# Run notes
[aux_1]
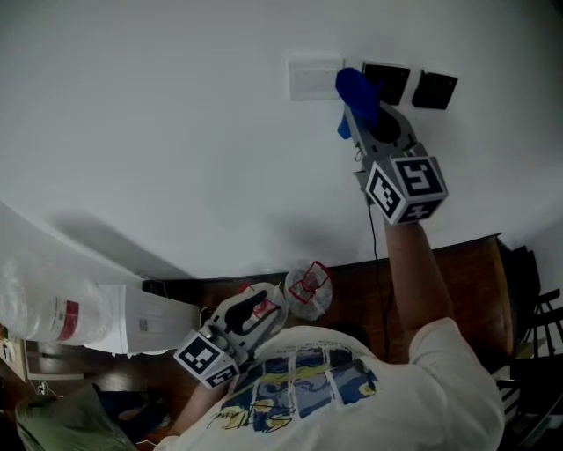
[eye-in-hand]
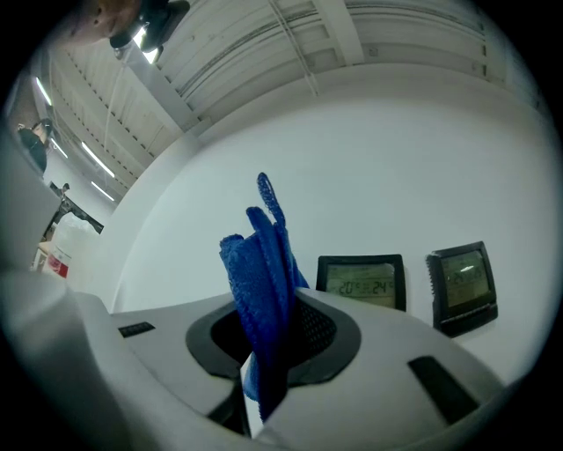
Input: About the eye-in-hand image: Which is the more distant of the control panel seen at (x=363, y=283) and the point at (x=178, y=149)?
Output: point at (x=178, y=149)
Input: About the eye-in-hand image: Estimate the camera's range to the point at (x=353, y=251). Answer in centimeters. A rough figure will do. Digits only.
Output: 13
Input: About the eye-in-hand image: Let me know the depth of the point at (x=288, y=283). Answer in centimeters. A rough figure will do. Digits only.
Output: 8
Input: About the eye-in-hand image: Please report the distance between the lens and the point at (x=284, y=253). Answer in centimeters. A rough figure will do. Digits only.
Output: 8
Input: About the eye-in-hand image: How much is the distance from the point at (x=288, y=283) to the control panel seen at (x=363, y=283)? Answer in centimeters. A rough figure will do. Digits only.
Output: 7
